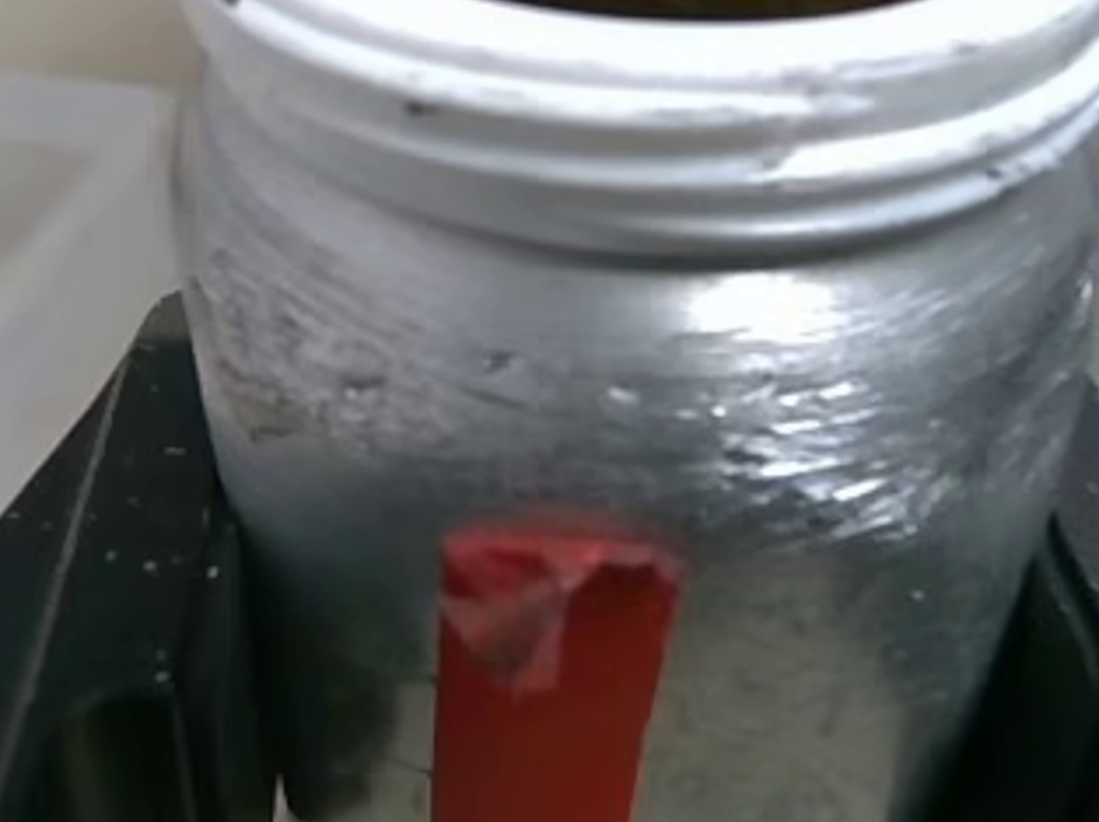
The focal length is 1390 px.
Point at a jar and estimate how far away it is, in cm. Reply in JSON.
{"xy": [733, 292], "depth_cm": 5.3}
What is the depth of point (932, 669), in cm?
6.3
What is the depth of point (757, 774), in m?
0.063
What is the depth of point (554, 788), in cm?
6.2
